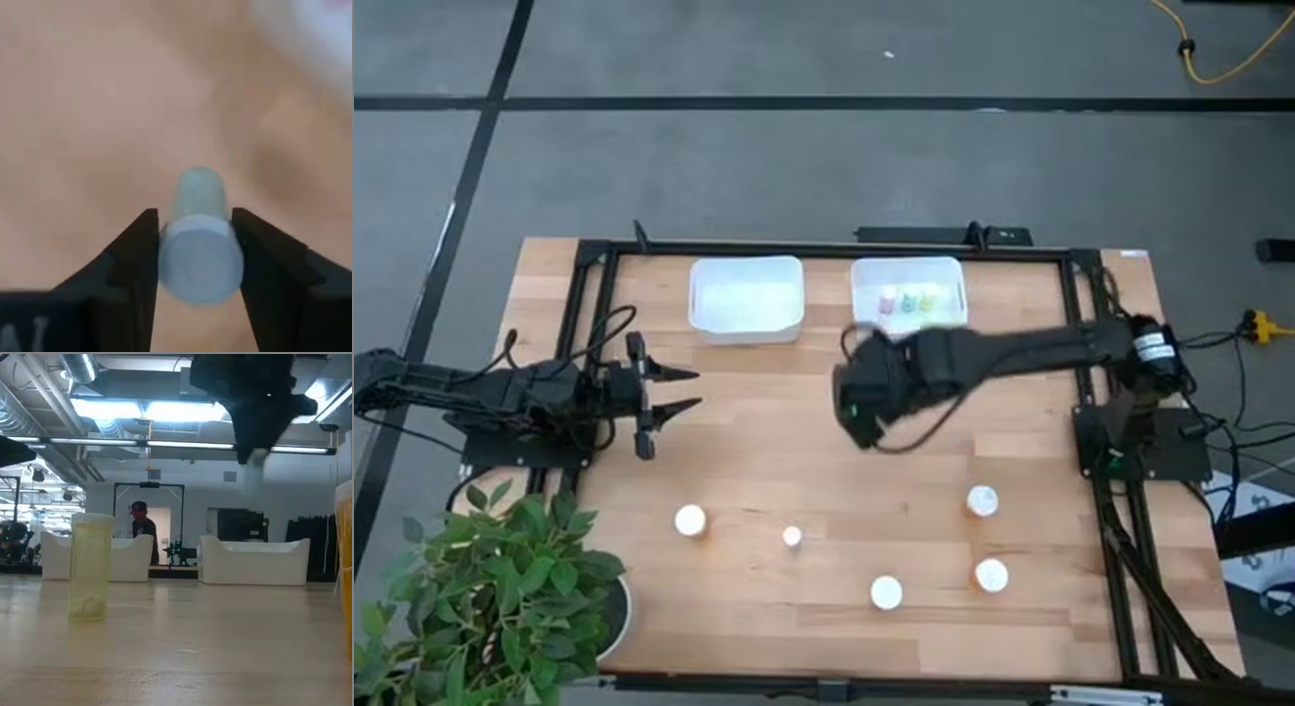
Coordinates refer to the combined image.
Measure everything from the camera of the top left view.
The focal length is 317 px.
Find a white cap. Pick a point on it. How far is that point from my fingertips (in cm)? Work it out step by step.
Where the fingertips would meet: pixel (198, 231), depth ~ 10.9 cm
White cap: pixel (201, 256), depth ~ 8.6 cm
Ahead = object depth - fingertip depth = 8.6 - 10.9 = -2.3 cm
Right of the fingertips ~ -0.1 cm
Down from the fingertips ~ 0.3 cm
Distance = sqrt(ahead**2 + right**2 + down**2) = sqrt((-2.3)**2 + (-0.1)**2 + 0.3**2) = 2.3 cm
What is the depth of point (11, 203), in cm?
25.0
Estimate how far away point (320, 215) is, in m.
0.279
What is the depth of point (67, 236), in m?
0.256
